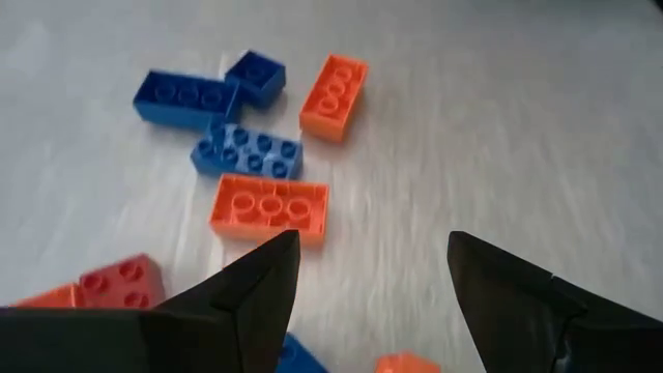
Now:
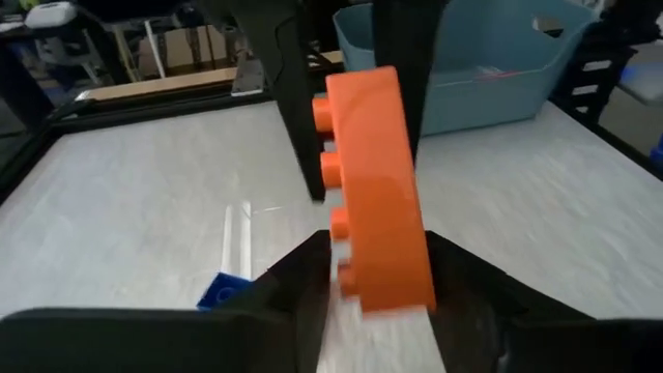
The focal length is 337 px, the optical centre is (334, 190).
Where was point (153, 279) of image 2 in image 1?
[171, 52]
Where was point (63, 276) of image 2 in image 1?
[68, 27]
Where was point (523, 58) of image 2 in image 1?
out of view
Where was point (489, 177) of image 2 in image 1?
[540, 41]
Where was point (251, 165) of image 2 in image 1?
out of view
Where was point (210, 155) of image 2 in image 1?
out of view
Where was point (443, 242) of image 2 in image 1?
on the gripper
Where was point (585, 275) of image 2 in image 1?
[605, 146]
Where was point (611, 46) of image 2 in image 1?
out of view
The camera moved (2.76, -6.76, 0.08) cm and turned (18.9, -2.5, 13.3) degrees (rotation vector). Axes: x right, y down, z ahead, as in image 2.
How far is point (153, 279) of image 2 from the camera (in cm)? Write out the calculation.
Match in image 1: (171, 52)
Lens distortion: small
With the camera's turn undone = (171, 52) rotated by (-18.9, 2.5, -13.3) degrees = (184, 206)
Shift in y = 206 − 279 = -73 px
Pixels from centre = 206 − 190 = 16 px
Depth = (focal length × move down − pixels from centre × move ahead) ÷ shift = (337 × (-6.76) − 16 × 0.08) ÷ (-73) = (-2278.12 − 1.28) ÷ (-73) = -2279.4 ÷ (-73) = 31.2 cm
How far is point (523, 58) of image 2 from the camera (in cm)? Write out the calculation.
Match in image 1: out of view, so can't triangulate
Depth by eye ≈ 47.9 cm
